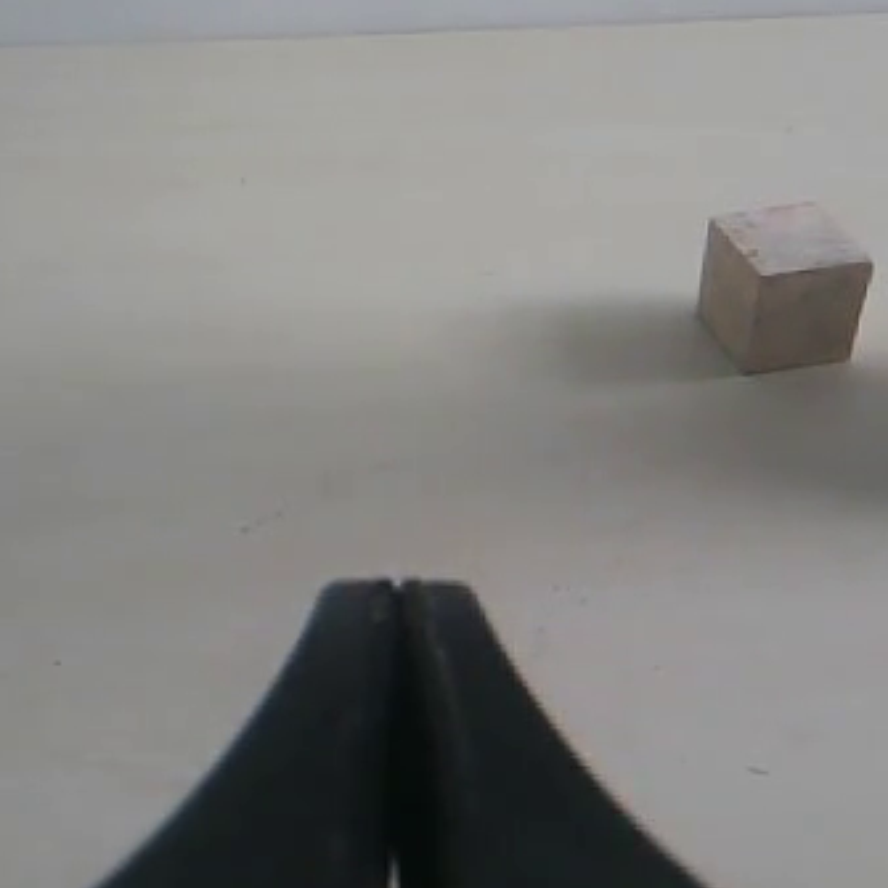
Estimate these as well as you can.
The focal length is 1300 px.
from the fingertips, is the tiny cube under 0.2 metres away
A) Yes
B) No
B)
